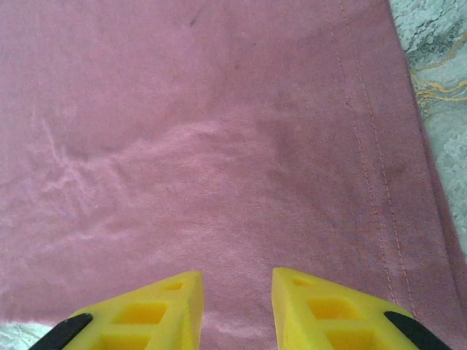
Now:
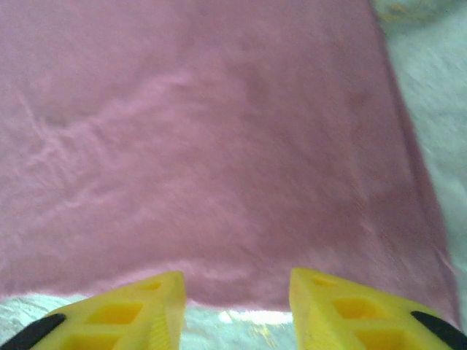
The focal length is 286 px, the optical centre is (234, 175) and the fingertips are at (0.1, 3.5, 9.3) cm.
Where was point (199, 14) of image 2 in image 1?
[233, 68]
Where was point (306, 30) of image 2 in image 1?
[342, 98]
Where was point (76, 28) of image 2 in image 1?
[107, 65]
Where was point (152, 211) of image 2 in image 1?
[167, 254]
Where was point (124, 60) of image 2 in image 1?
[152, 102]
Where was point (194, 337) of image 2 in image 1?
out of view
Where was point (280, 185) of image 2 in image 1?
[304, 247]
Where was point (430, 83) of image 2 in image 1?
out of view
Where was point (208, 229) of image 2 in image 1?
[225, 281]
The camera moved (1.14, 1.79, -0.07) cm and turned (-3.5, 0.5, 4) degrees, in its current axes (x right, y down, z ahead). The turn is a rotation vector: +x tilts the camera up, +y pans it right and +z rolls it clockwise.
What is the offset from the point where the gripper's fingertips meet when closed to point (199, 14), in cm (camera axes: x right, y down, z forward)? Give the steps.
Match in image 1: (233, 68)
Lens distortion: small
Without the rotation = (233, 68) rotated by (3.5, -0.5, -4) degrees = (222, 48)
Shift in y = 48 - 14 = 34 px
Pixels from centre = 48 - 175 = -127 px
Depth = (focal length · move down - pixels from centre · move ahead) / shift = (286 · 1.79 - (-127) · (-0.07)) / 34 = (511.94 - 8.89) / 34 = 503.05 / 34 = 14.8 cm
Right of the camera = (x - centre x) · depth / focal length = (199 - 234) · 14.8 / 286 = -1.8 cm
Down from the camera = (y - centre y) · depth / focal length = (14 - 175) · 14.8 / 286 = -8.3 cm
From the fingertips = (right, down, depth) - fingertips = (-1.8, -8.3, 14.8) - (0.1, 3.5, 9.3) = (-1.9, -11.8, 5.5) cm
Between the fingers? no
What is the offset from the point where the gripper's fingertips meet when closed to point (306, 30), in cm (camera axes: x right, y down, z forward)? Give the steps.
Match in image 1: (342, 98)
Lens distortion: small
Without the rotation = (342, 98) rotated by (3.5, -0.5, -4) degrees = (335, 72)
Shift in y = 72 - 30 = 42 px
Pixels from centre = 72 - 175 = -103 px
Depth = (focal length · move down - pixels from centre · move ahead) / shift = (286 · 1.79 - (-103) · (-0.07)) / 42 = (511.94 - 7.21) / 42 = 504.73 / 42 = 12.0 cm
Right of the camera = (x - centre x) · depth / focal length = (306 - 234) · 12.0 / 286 = 3.0 cm
Down from the camera = (y - centre y) · depth / focal length = (30 - 175) · 12.0 / 286 = -6.1 cm
From the fingertips = (right, down, depth) - fingertips = (3.0, -6.1, 12.0) - (0.1, 3.5, 9.3) = (2.9, -9.6, 2.7) cm
Between the fingers? no
